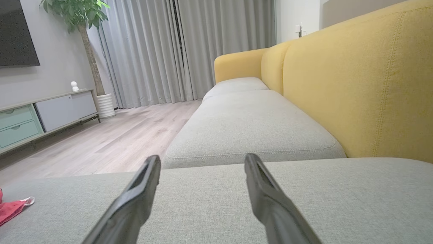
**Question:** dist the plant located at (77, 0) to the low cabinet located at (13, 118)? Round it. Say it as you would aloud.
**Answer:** one hundred eighty-two centimetres

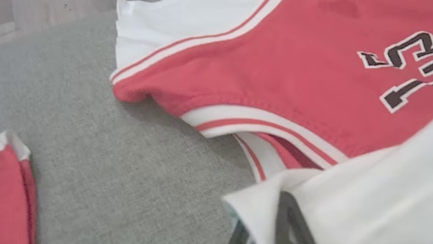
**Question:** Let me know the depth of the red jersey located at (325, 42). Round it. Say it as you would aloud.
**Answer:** twenty-three centimetres

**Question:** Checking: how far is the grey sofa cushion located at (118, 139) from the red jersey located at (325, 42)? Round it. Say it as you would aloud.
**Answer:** fourteen centimetres

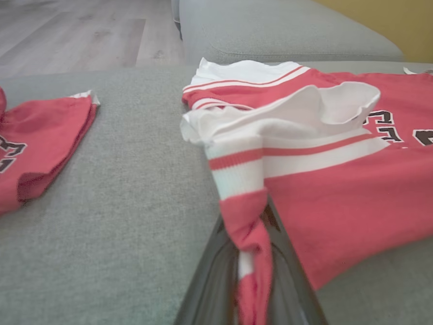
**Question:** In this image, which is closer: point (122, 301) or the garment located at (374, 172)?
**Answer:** point (122, 301)

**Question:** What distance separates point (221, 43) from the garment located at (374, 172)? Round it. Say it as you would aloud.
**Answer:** fifty centimetres

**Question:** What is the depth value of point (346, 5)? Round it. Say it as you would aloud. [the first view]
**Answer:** one hundred twenty-nine centimetres

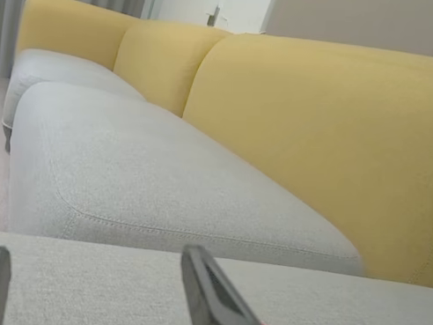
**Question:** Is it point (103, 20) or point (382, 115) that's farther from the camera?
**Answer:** point (103, 20)

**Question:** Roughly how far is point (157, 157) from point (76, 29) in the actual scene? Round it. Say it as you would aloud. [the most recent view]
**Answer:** two hundred nine centimetres

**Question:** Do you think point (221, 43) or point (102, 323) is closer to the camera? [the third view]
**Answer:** point (102, 323)

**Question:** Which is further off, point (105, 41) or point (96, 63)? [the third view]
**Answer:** point (105, 41)

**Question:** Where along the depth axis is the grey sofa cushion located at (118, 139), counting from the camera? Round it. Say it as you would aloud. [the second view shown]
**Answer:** twenty centimetres

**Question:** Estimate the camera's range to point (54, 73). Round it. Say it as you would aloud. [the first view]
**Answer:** two hundred sixty-two centimetres

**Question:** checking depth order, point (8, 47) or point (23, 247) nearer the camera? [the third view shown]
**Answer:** point (23, 247)

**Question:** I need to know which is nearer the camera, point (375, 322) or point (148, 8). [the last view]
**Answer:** point (375, 322)

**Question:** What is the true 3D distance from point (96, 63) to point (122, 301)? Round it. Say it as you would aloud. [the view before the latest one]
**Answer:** one hundred forty-five centimetres

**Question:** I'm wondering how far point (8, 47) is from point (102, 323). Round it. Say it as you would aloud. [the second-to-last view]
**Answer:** one hundred ninety-five centimetres

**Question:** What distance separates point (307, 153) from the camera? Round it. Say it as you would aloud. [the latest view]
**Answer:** one hundred seven centimetres

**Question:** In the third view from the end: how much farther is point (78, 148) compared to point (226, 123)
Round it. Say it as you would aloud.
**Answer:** three centimetres

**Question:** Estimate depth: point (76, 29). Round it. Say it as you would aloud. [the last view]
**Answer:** two hundred sixty centimetres

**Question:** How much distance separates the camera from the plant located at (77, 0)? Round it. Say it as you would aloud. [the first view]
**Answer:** two hundred sixty-nine centimetres

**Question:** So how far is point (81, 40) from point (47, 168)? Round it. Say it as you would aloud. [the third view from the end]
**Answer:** thirteen centimetres

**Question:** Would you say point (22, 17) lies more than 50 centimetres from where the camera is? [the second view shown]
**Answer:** yes

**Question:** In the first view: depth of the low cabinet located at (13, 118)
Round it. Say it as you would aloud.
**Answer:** one hundred seventy-three centimetres

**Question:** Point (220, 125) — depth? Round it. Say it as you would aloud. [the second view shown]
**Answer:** seventeen centimetres

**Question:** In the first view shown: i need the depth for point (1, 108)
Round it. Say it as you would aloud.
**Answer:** one hundred sixty-two centimetres

